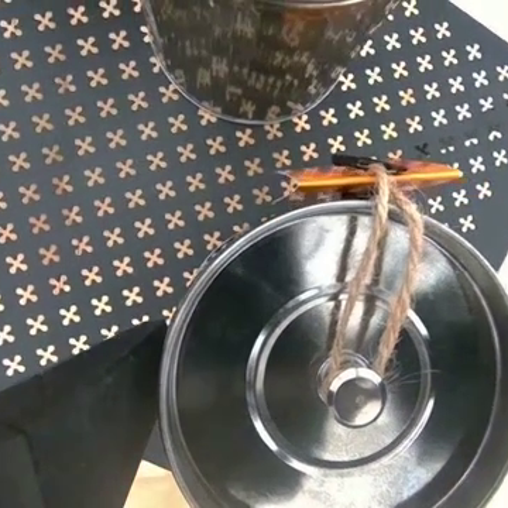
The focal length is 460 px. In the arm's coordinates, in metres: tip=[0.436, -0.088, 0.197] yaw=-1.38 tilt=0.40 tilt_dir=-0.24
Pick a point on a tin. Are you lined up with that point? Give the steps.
Tin: at (400, 438)
Where the gripper would land: (340, 335)
Gap right in the picture: about 0.010 m
Gap up in the picture: about -0.020 m
Picture right, in the arm's axes = (cos(yaw), sin(yaw)) = (cos(-1.38), sin(-1.38)) = (0.190, -0.982)
Picture up, in the arm's axes = (-sin(yaw), cos(yaw)) = (0.982, 0.190)
Move = gap right * picture right + gap up * picture up = 0.010 * (0.190, -0.982) + (-0.020) * (0.982, 0.190) = (-0.018, -0.014) m
Goal = tip + move = (0.436, -0.088) + (-0.018, -0.014) = (0.418, -0.102) m
Distance to move = sqrt((-0.018)^2 + (-0.014)^2) = 0.023 m
Lined up (within 0.02 m)? 0.023 >= 0.02, so no
